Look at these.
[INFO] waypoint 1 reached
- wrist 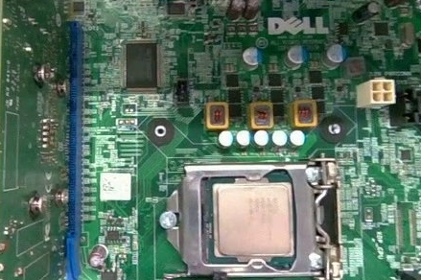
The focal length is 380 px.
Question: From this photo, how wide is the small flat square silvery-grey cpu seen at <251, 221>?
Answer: 0.032 m

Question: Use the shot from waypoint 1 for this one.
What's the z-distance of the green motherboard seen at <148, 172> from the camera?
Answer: 0.164 m

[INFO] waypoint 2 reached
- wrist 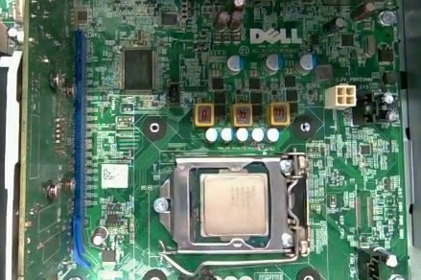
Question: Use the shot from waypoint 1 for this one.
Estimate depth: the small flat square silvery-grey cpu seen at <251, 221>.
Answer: 0.156 m

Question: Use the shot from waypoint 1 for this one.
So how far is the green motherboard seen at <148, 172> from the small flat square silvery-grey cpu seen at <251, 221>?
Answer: 0.048 m

